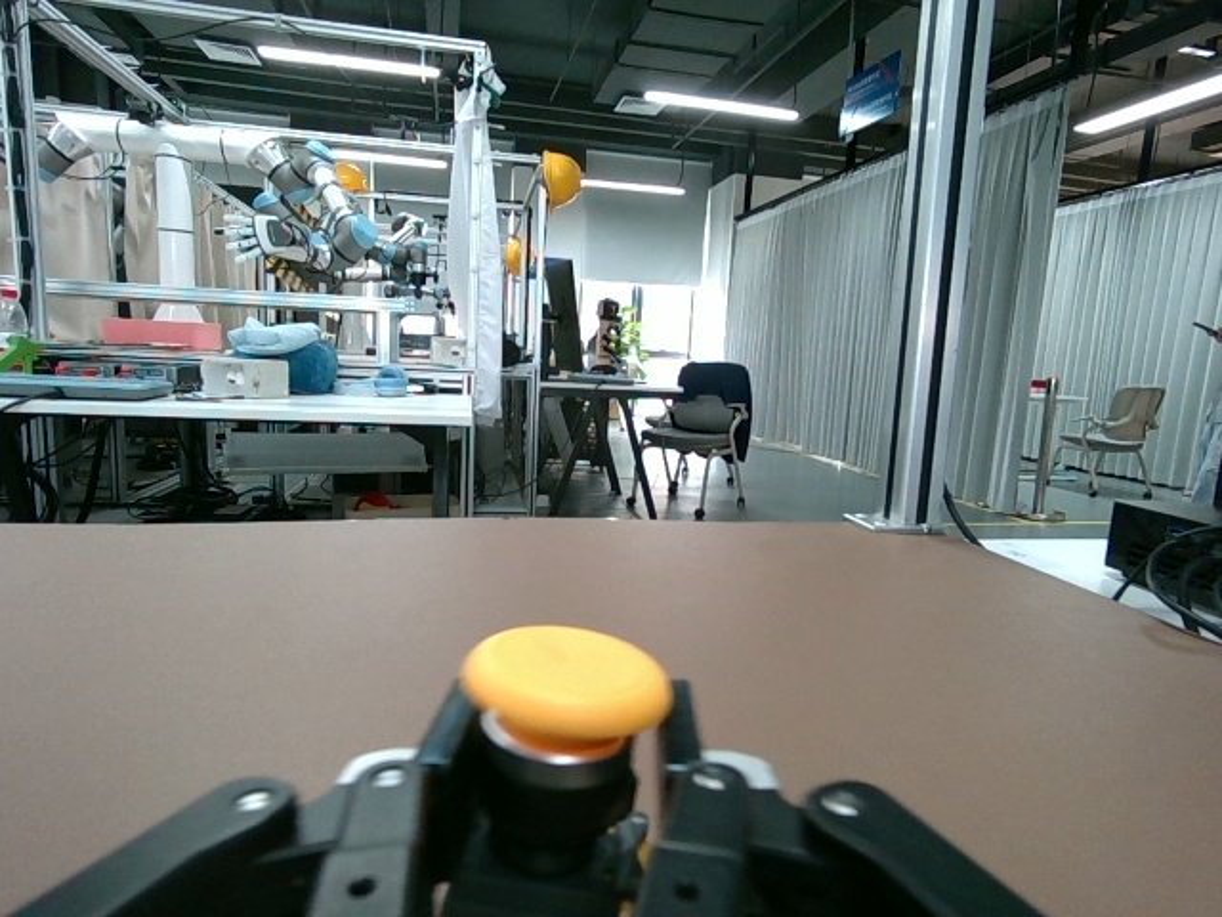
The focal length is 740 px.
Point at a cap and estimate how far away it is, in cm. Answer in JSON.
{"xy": [566, 684], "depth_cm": 12.5}
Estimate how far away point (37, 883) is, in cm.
17.9
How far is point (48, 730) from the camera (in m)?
0.245
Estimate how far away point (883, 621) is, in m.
0.388
